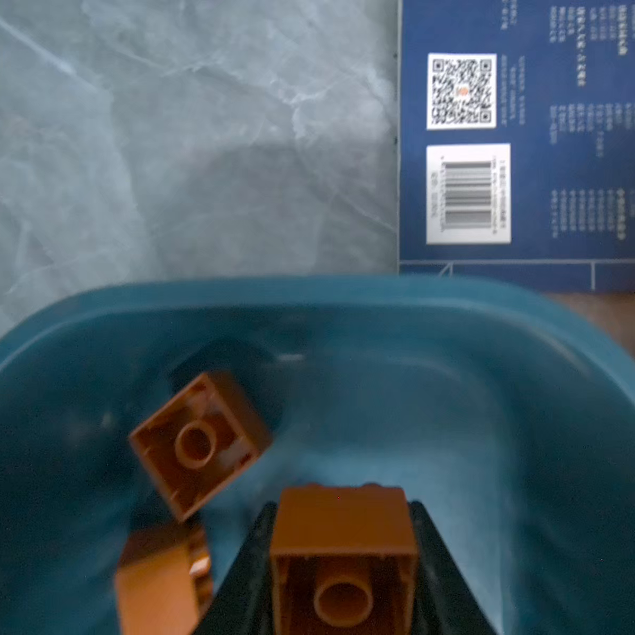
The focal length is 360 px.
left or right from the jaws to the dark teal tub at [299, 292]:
Left.
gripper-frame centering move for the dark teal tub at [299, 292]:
Left 1.1 cm; up 5.9 cm.
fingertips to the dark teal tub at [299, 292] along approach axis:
0.6 cm.
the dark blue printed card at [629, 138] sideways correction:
Right 9.7 cm.
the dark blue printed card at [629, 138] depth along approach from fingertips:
7.4 cm.
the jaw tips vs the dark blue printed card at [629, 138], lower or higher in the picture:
Lower.
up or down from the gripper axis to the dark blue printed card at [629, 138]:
Up.
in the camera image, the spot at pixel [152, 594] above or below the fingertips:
Below.
